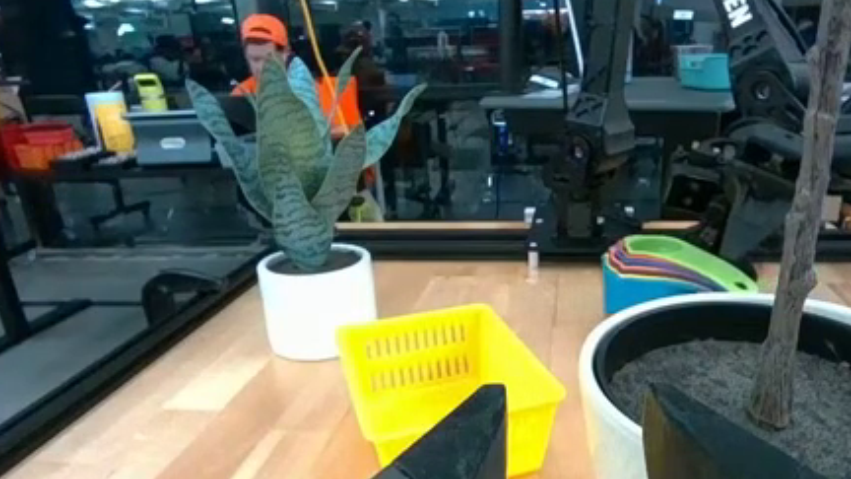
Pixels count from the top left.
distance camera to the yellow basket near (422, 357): 18.7 in
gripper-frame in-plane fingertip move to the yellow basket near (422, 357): left: 3.1 in / down: 5.9 in
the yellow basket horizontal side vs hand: left
